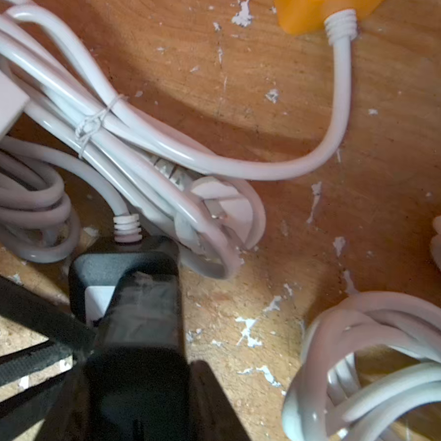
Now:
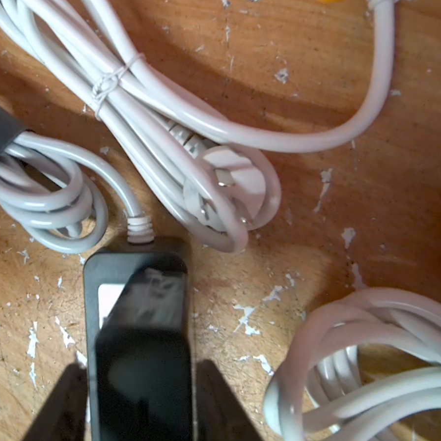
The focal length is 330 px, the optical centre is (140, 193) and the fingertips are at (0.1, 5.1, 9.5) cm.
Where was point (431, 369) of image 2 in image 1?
[421, 365]
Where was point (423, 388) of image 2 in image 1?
[416, 385]
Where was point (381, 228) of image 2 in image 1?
[367, 236]
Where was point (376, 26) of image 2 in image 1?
[335, 60]
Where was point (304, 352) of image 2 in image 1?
[321, 359]
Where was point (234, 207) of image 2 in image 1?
[225, 235]
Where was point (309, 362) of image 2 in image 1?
[323, 366]
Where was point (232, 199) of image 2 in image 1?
[222, 228]
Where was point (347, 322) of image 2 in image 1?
[352, 327]
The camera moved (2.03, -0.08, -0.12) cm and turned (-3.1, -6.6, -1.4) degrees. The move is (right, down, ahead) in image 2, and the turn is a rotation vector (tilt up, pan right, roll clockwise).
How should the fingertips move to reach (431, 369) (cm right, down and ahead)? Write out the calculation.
Match in image 1: (421, 365)
Lens distortion: small
Without the rotation = (421, 365) rotated by (3.1, 6.6, 1.4) degrees = (479, 369)
Parallax in x = 479 − 431 = 48 px
Pixels from centre = 479 − 140 = 339 px
Depth = (focal length × move right − pixels from centre × move ahead) ÷ parallax = (330 × 2.03 − 339 × (-0.12)) ÷ 48 = (669.9 − (-40.68)) ÷ 48 = 710.58 ÷ 48 = 14.8 cm
Right of the camera ≈ 13.1 cm
Down from the camera ≈ 7.4 cm
From the fingertips = (right, down, depth) − fingertips = (13.1, 7.4, 14.8) − (0.1, 5.1, 9.5) = (13.0, 2.3, 5.3) cm
Between the fingers? no
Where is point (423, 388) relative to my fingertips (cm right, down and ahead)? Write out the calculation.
Match in image 1: (416, 385)
Lens distortion: small
Without the rotation = (416, 385) rotated by (3.1, 6.6, 1.4) degrees = (472, 389)
Parallax in x = 472 − 423 = 49 px
Pixels from centre = 472 − 140 = 332 px
Depth = (focal length × move right − pixels from centre × move ahead) ÷ parallax = (330 × 2.03 − 332 × (-0.12)) ÷ 49 = (669.9 − (-39.84)) ÷ 49 = 709.74 ÷ 49 = 14.5 cm
Right of the camera ≈ 12.5 cm
Down from the camera ≈ 8.0 cm
From the fingertips = (right, down, depth) − fingertips = (12.5, 8.0, 14.5) − (0.1, 5.1, 9.5) = (12.4, 2.9, 5.0) cm
Between the fingers? no
